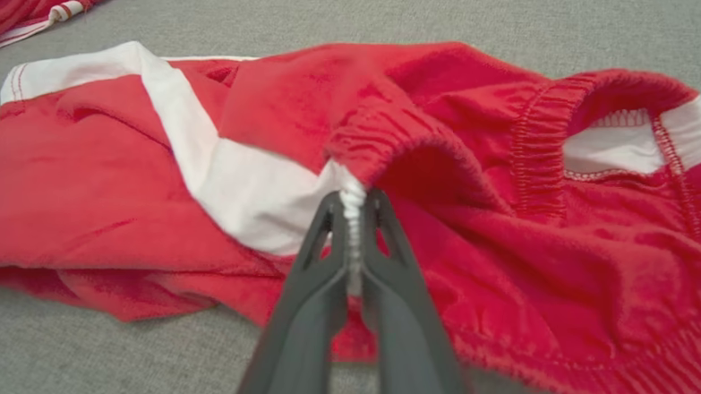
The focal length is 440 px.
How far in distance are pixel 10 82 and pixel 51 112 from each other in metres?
0.080

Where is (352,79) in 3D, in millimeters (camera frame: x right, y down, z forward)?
(1, -36, 132)

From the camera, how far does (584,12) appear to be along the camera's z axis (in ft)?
0.778

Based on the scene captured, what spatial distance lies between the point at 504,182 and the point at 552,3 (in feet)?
0.519

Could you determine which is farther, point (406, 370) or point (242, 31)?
point (242, 31)

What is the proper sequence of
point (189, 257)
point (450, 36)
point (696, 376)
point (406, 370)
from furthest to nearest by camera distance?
1. point (450, 36)
2. point (189, 257)
3. point (696, 376)
4. point (406, 370)

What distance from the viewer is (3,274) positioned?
174mm

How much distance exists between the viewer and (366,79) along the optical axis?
129mm

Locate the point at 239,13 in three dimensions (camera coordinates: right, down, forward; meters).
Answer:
(-0.074, -0.122, 0.286)

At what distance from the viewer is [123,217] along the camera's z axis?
0.472 feet

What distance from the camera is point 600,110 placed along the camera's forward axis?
0.491 ft

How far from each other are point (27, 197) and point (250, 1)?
0.204 metres

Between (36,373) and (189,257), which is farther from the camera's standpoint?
(36,373)

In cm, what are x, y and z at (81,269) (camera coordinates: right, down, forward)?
(-9.0, 2.5, 14.7)

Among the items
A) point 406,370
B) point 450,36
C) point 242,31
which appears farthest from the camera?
point 242,31

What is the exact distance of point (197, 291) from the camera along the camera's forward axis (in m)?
0.140

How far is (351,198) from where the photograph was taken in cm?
9.6

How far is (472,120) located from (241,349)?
0.360 feet

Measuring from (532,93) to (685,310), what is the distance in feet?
0.247

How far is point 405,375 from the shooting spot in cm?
6.3

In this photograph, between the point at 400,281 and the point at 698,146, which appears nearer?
the point at 400,281

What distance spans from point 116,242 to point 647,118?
17.9 cm

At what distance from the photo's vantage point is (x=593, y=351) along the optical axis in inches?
4.69
